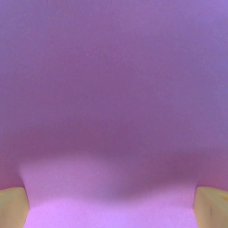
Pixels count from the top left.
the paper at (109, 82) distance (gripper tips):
2.0 in
